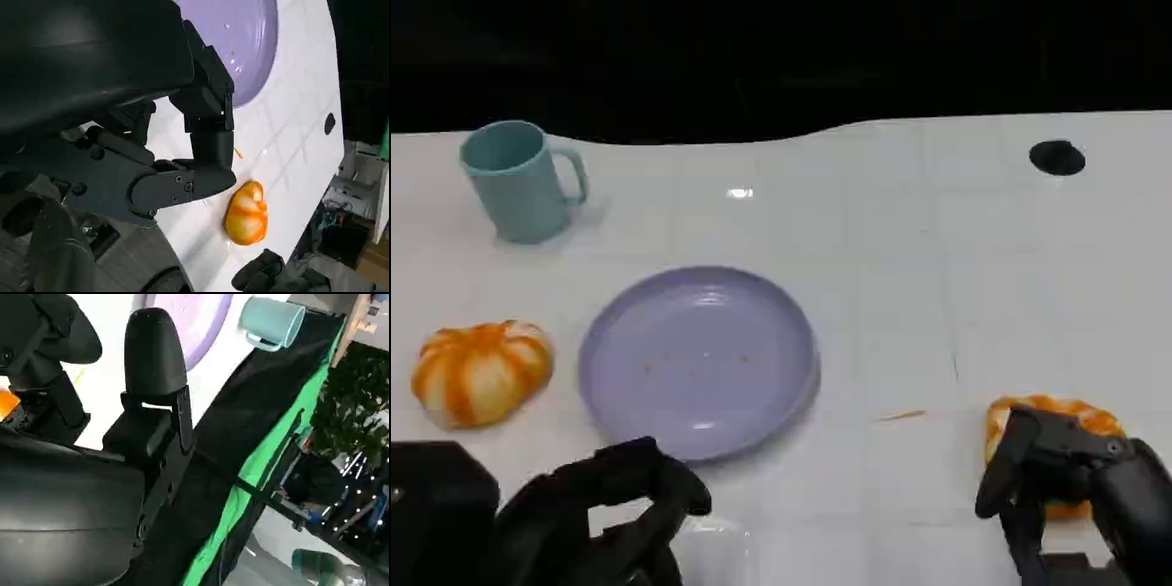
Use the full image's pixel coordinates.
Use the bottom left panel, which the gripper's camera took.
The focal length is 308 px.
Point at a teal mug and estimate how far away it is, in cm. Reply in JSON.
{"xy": [270, 321], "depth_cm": 54.3}
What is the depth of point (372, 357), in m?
3.621
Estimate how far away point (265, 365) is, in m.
1.004
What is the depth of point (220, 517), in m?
0.802
